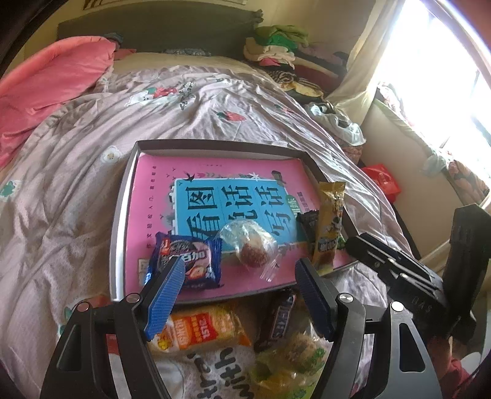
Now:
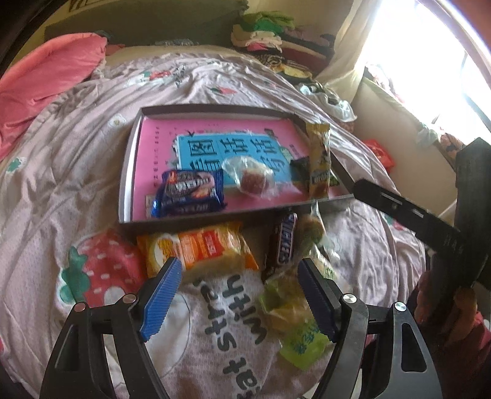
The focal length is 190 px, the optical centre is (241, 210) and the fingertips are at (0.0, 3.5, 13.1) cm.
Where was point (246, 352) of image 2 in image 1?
out of view
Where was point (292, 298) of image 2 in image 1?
[280, 371]
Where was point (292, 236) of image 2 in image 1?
[288, 315]
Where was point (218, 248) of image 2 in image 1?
[211, 332]
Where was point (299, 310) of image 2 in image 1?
[285, 382]
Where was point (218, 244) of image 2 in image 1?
[212, 328]
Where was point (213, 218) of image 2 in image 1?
[208, 302]
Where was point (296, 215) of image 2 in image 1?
[295, 296]
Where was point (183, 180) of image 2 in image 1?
[177, 252]
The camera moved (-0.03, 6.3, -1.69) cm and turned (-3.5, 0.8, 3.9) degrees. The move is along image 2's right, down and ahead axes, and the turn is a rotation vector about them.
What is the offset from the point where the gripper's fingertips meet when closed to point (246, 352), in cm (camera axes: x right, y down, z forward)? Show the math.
Match in image 1: out of view, so can't triangulate
Depth by eye ≈ 13.0 cm
Right of the camera ≈ 0.4 cm
Down from the camera ≈ 12.3 cm
Offset = (right, down, depth) − fingertips = (0.4, 12.3, 13.0) − (0.0, 3.5, 13.1) = (0.4, 8.8, -0.1) cm
Between the fingers? no
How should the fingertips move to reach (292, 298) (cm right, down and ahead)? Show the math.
Match in image 1: (280, 371)
Lens distortion: too large to triangulate
Depth by eye ≈ 15.4 cm
Right of the camera ≈ 4.5 cm
Down from the camera ≈ 7.9 cm
Offset = (right, down, depth) − fingertips = (4.5, 7.9, 15.4) − (0.0, 3.5, 13.1) = (4.5, 4.4, 2.3) cm
Between the fingers? no
